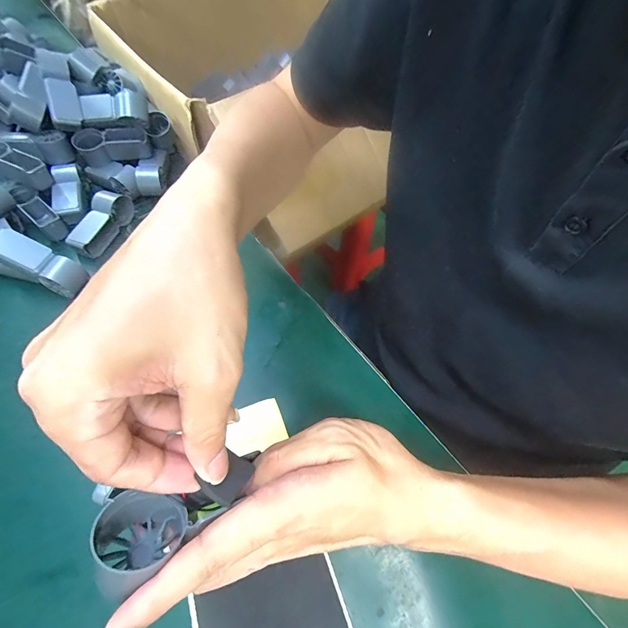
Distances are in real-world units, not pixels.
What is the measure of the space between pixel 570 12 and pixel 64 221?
525 mm

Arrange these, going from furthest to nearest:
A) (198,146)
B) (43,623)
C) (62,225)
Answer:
(198,146), (62,225), (43,623)

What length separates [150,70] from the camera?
49.1 centimetres

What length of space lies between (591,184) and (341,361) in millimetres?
252

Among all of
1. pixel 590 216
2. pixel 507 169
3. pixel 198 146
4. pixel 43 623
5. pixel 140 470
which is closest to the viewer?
pixel 140 470

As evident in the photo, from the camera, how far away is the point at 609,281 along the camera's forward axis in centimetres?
19.6

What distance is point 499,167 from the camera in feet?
0.719

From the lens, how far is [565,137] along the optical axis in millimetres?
179

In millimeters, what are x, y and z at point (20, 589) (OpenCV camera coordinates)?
(-221, 207, 252)

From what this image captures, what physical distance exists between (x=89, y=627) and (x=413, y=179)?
0.417 metres

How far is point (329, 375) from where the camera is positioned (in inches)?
14.02

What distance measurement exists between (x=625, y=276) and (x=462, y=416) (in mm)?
209

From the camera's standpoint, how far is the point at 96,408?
12.1 cm

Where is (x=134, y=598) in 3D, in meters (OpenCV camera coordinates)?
(-0.076, 0.120, 0.141)

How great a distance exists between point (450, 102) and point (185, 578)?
30.8 cm

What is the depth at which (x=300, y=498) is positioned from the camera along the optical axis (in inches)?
6.46

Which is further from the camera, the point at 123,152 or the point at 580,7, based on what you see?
the point at 123,152

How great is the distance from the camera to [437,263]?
309 mm

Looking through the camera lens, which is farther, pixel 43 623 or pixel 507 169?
pixel 43 623

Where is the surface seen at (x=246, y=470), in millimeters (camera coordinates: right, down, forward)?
(-37, 86, 182)

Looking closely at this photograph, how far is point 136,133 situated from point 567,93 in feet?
1.641

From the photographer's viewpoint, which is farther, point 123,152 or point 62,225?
point 123,152

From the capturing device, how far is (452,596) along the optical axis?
0.855 ft
